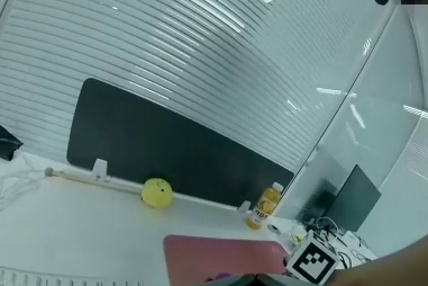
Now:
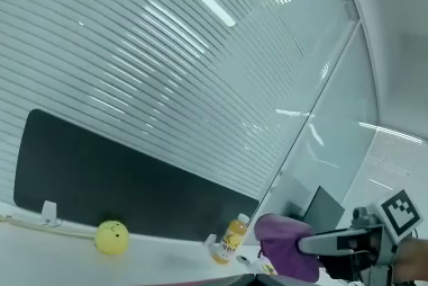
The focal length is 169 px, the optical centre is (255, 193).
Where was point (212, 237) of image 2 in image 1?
[247, 203]
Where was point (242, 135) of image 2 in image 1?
[280, 107]
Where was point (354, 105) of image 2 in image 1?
[397, 85]
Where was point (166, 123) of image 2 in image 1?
[210, 92]
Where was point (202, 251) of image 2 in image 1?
[236, 215]
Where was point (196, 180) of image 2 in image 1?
[235, 147]
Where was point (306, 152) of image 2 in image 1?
[344, 131]
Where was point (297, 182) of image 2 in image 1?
[333, 160]
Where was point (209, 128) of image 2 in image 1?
[249, 99]
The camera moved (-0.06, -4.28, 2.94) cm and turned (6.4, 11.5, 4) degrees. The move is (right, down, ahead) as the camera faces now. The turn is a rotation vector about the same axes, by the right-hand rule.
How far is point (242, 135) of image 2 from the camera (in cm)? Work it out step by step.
Match in image 1: (280, 107)
Lens distortion: too large to triangulate
Depth ≈ 59.5 cm
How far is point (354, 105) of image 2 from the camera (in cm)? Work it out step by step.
Match in image 1: (397, 85)
Lens distortion: too large to triangulate
Depth ≈ 109.1 cm
